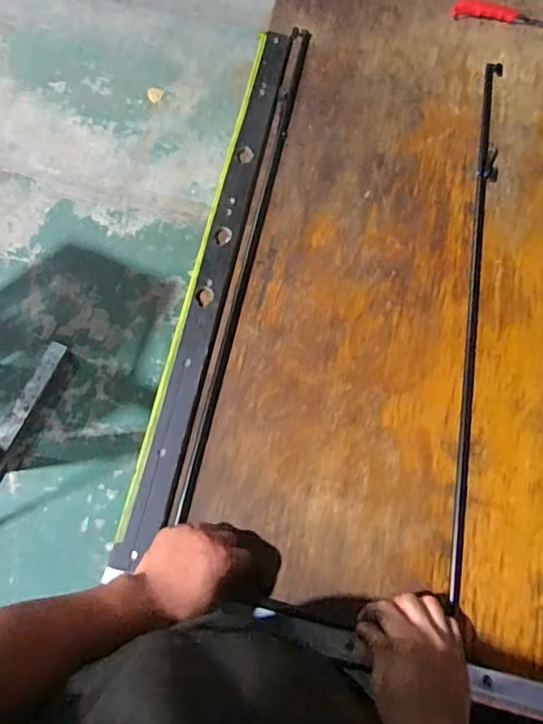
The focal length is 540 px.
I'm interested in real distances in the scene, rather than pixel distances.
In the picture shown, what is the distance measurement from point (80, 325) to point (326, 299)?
0.991m

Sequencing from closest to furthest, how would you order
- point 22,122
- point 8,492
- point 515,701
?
point 515,701, point 8,492, point 22,122

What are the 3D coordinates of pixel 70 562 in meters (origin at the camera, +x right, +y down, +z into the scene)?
(-0.504, 0.485, 1.405)

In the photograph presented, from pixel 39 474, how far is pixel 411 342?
107.6 centimetres

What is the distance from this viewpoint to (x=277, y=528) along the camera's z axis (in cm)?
69.9

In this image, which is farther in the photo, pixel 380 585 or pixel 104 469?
pixel 104 469

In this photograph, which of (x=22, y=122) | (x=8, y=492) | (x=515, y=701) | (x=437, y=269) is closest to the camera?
(x=515, y=701)

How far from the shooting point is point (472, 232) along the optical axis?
2.681 feet

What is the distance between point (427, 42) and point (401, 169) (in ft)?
0.942

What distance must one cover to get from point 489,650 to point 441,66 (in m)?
0.874

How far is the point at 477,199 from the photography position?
83.4 centimetres

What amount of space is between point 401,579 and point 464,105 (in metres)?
0.735

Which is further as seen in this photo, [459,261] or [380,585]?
[459,261]

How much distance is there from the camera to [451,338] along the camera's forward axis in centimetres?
77.1

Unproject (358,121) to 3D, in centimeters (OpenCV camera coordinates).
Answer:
(14.7, -40.9, 87.0)

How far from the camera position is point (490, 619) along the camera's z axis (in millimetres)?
688

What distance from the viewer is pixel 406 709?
56.3 centimetres

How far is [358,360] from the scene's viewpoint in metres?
0.756

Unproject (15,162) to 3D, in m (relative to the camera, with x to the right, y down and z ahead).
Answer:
(-0.839, -0.657, 1.641)

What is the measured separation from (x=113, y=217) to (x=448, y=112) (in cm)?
109.3

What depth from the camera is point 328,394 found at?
2.433 feet

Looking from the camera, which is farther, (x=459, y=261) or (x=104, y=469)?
(x=104, y=469)

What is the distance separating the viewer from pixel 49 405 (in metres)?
1.445
